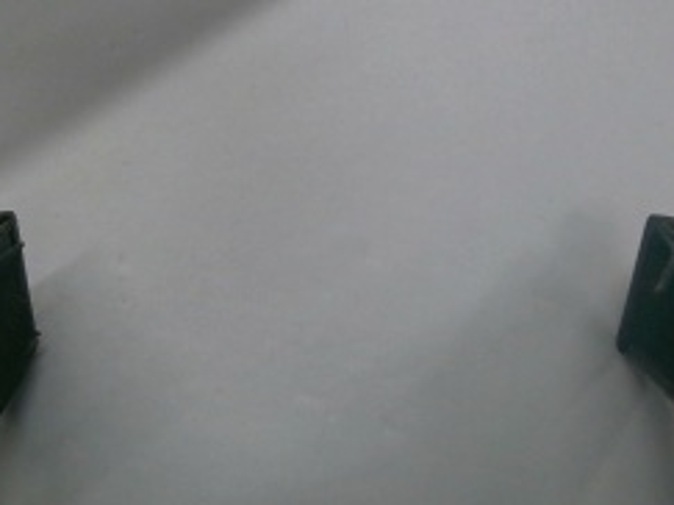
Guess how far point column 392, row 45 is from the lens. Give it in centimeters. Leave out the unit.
12.2
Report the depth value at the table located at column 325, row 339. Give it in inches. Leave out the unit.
3.8
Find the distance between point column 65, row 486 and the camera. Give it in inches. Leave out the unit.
3.4
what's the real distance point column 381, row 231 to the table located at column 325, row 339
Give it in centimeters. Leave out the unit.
2.2
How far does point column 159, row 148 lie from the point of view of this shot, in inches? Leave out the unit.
4.2
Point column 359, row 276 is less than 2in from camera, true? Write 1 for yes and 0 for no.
0
